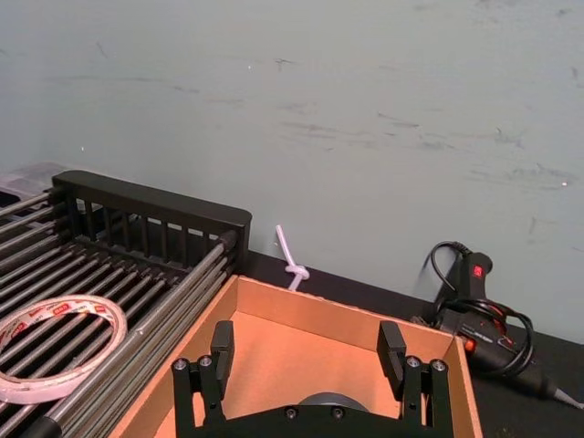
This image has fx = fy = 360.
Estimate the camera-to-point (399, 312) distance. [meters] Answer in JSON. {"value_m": 0.379}
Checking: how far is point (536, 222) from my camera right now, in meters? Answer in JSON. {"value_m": 0.338}
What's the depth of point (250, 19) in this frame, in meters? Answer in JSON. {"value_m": 0.345}
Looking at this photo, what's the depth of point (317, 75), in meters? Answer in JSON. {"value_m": 0.346}
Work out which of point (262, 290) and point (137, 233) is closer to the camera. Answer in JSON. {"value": "point (262, 290)"}
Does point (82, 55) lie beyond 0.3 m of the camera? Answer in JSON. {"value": true}
